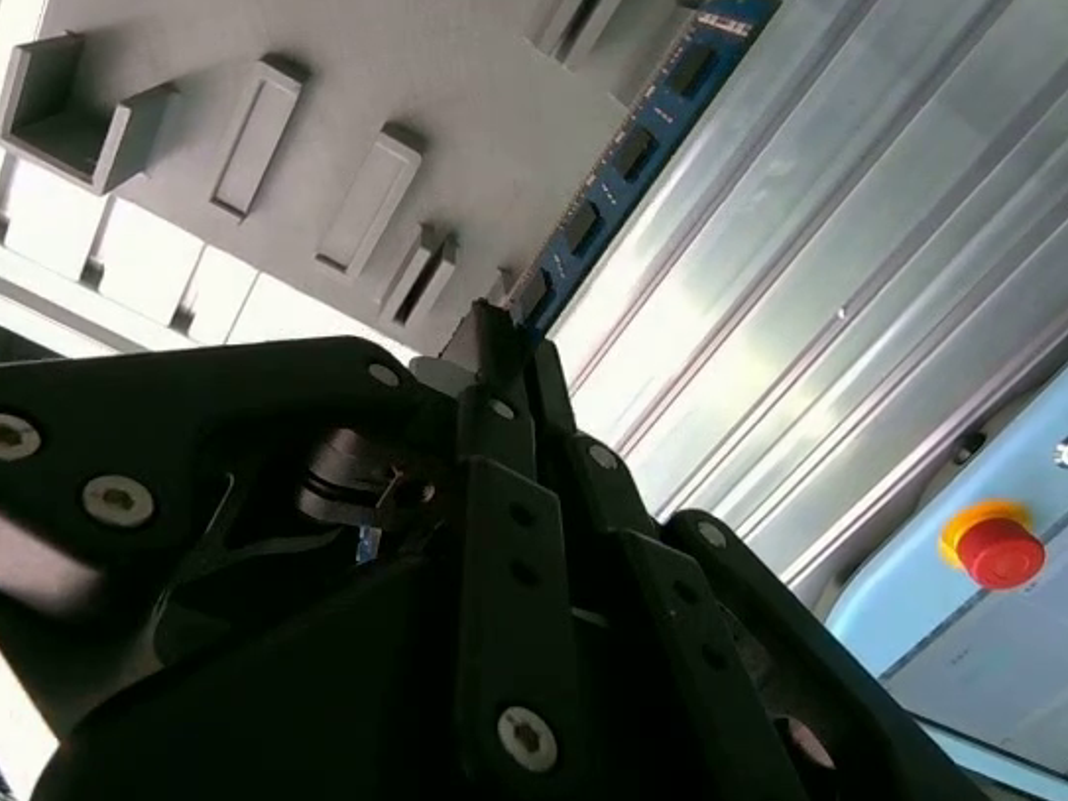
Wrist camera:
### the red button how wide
1.2 in

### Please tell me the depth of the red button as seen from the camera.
12.4 in

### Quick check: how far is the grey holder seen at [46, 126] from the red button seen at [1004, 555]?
15.8 in

